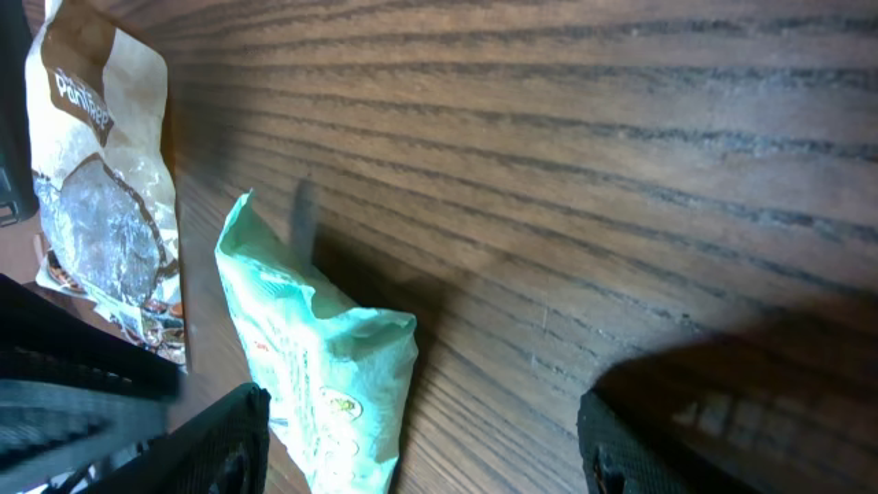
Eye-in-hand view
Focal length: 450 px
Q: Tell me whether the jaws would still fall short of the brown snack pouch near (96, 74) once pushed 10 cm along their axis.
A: yes
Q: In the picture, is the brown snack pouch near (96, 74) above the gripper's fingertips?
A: yes
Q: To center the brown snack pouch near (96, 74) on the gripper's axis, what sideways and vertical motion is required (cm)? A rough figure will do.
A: 17 cm to the left, 6 cm up
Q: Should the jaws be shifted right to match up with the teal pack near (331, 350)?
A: no
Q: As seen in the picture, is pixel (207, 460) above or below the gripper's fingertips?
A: below
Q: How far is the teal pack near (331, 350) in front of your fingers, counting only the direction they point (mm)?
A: approximately 17 mm
